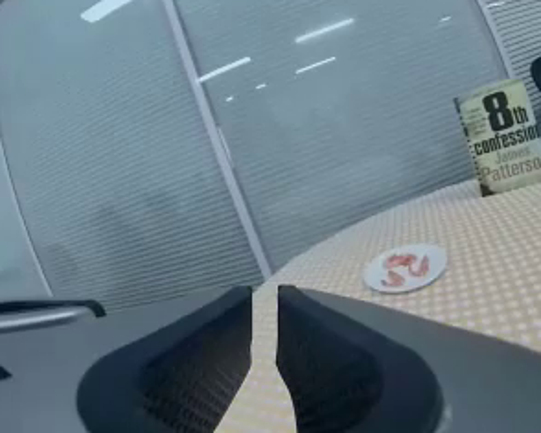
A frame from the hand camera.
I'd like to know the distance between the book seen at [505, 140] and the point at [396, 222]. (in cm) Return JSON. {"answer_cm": 33.5}
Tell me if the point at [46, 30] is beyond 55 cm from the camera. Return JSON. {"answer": true}
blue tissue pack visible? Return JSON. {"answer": false}
